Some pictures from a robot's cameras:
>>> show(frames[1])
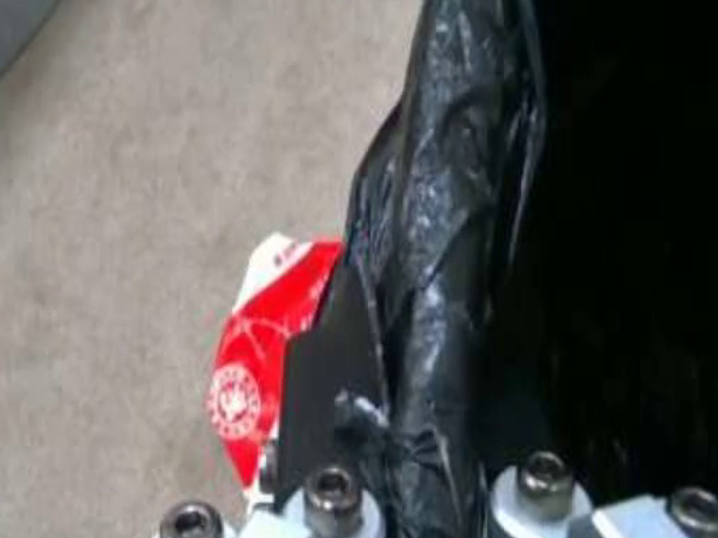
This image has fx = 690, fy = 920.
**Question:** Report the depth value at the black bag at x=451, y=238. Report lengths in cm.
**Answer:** About 11.7 centimetres.

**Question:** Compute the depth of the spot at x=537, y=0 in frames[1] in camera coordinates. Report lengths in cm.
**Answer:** About 14.0 centimetres.

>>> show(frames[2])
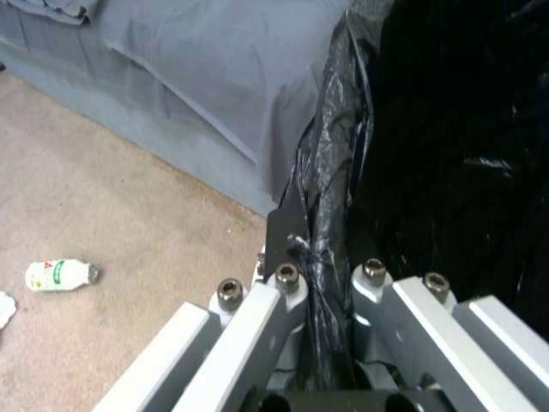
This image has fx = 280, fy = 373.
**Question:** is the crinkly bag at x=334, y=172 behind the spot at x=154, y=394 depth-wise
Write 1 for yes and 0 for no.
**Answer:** 1

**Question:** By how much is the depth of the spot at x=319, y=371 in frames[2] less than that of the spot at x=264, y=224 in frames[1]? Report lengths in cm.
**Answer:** 50.5 centimetres.

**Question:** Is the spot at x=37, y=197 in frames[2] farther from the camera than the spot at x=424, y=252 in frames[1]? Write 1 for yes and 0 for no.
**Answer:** 1

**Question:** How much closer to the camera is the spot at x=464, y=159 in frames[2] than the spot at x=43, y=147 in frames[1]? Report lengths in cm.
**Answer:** 47.5 centimetres.

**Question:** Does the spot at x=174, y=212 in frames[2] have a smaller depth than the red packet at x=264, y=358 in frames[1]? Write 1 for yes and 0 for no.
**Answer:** 0

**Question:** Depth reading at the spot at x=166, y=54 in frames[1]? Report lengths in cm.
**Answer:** About 73.7 centimetres.

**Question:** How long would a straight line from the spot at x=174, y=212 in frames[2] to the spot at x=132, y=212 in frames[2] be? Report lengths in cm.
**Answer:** About 11.4 centimetres.

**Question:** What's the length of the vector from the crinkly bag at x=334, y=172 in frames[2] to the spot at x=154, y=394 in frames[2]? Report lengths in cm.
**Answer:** About 8.3 centimetres.

